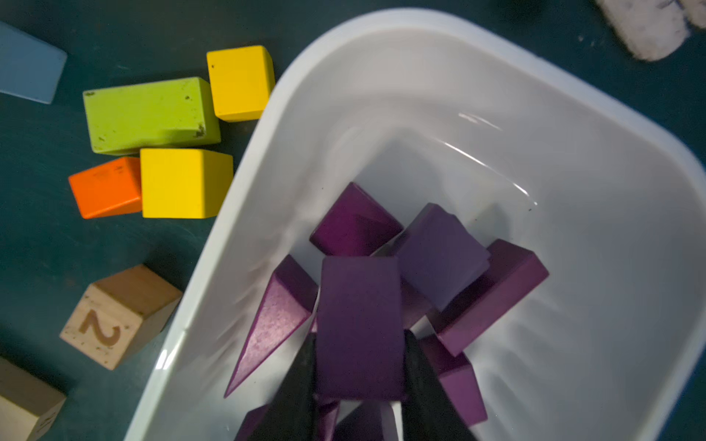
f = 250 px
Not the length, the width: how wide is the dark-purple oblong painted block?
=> 30 millimeters
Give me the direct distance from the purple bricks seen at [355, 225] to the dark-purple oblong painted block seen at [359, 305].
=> 41 millimeters
